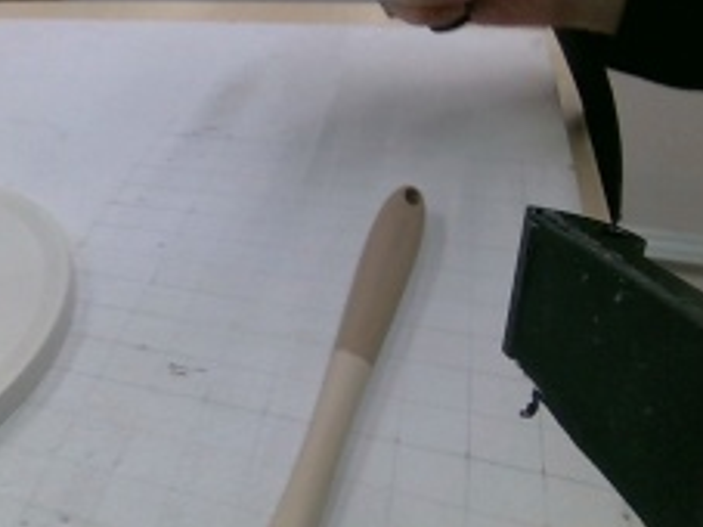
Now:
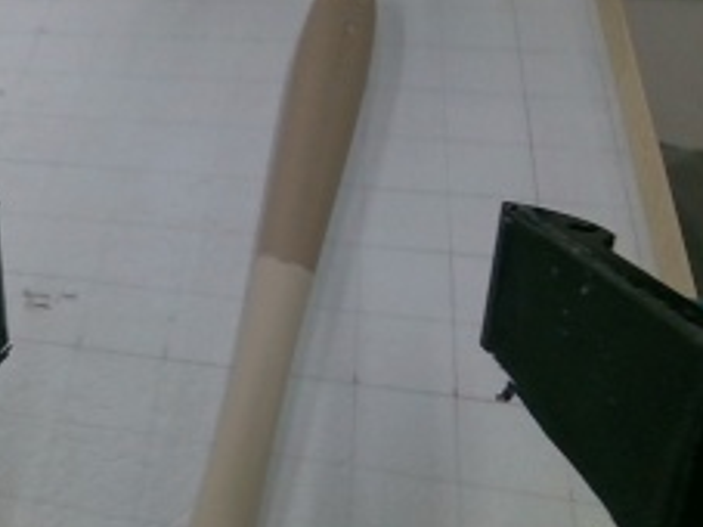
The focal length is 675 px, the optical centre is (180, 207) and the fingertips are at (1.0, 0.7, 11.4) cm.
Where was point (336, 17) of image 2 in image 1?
[396, 216]
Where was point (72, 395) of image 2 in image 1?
[199, 427]
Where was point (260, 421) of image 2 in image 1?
[329, 455]
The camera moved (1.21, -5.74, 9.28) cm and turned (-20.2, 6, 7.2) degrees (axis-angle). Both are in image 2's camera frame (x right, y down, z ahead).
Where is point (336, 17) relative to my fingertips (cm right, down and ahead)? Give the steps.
Same point in image 1: (396, 216)
Lens distortion: small
Corrected for the turn = (396, 216) rotated by (20.2, -6, -7.2) degrees = (315, -52)
Shift in y = -52 - 17 = -69 px
Pixels from centre = -52 - 207 = -259 px
Depth = (focal length * move down - pixels from centre * move ahead) / shift = (675 * (-5.74) - (-259) * 9.28) / (-69) = (-3874.5 - (-2403.52)) / (-69) = -1470.98 / (-69) = 21.3 cm
Right of the camera = (x - centre x) * depth / focal length = (336 - 180) * 21.3 / 675 = 4.9 cm
Down from the camera = (y - centre y) * depth / focal length = (17 - 207) * 21.3 / 675 = -6.0 cm
Offset = (right, down, depth) - fingertips = (4.9, -6.0, 21.3) - (1.0, 0.7, 11.4) = (3.9, -6.7, 9.9) cm
Between the fingers? no
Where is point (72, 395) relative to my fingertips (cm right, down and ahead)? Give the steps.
Same point in image 1: (199, 427)
Lens distortion: small
Corrected for the turn = (199, 427) rotated by (20.2, -6, -7.2) degrees = (140, 183)
Shift in y = 183 - 395 = -212 px
Pixels from centre = 183 - 207 = -24 px
Depth = (focal length * move down - pixels from centre * move ahead) / shift = (675 * (-5.74) - (-24) * 9.28) / (-212) = (-3874.5 - (-222.72)) / (-212) = -3651.78 / (-212) = 17.2 cm
Right of the camera = (x - centre x) * depth / focal length = (72 - 180) * 17.2 / 675 = -2.8 cm
Down from the camera = (y - centre y) * depth / focal length = (395 - 207) * 17.2 / 675 = 4.8 cm
Offset = (right, down, depth) - fingertips = (-2.8, 4.8, 17.2) - (1.0, 0.7, 11.4) = (-3.8, 4.1, 5.8) cm
Between the fingers? no
